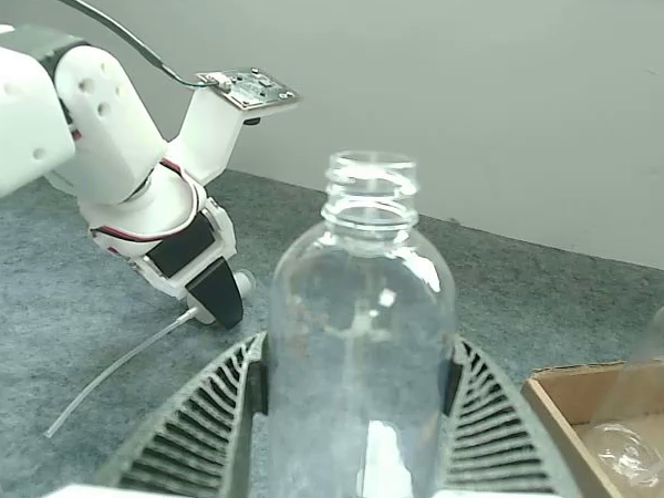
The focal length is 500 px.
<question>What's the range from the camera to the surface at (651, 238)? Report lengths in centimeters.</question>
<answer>Around 41.1 cm</answer>
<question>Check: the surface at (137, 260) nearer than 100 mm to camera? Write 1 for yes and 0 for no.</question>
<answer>0</answer>
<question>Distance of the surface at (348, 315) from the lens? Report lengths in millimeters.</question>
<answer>Around 123 mm</answer>
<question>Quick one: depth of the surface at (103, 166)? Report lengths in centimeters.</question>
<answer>Around 20.8 cm</answer>
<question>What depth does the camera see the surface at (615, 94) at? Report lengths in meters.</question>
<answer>Around 0.368 m</answer>
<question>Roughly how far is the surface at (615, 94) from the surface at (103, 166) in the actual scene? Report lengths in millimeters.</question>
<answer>Around 353 mm</answer>
